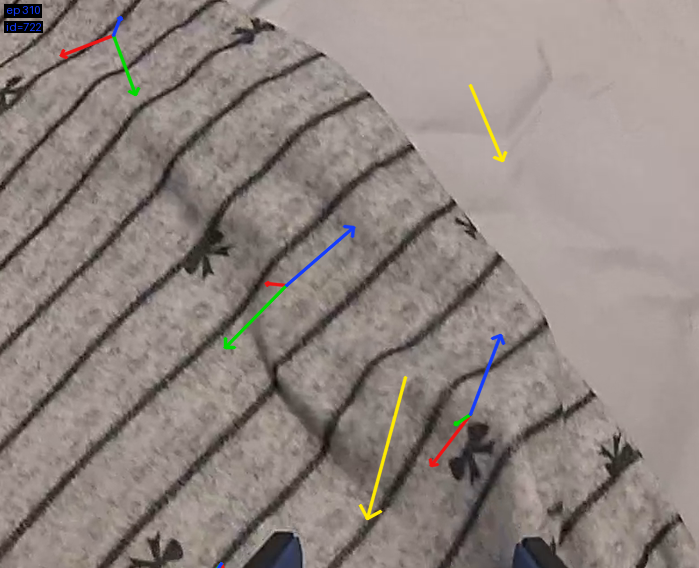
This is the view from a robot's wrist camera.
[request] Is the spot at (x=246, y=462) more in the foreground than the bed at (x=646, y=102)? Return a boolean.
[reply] true
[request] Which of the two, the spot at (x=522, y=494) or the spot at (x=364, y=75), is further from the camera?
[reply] the spot at (x=364, y=75)
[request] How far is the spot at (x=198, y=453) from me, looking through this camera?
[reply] approx. 204 mm
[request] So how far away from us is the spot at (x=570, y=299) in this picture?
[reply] approx. 259 mm
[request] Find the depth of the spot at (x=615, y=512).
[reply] approx. 191 mm
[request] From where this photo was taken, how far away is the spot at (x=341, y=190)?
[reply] approx. 228 mm
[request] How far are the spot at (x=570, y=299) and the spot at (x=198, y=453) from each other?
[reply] approx. 154 mm
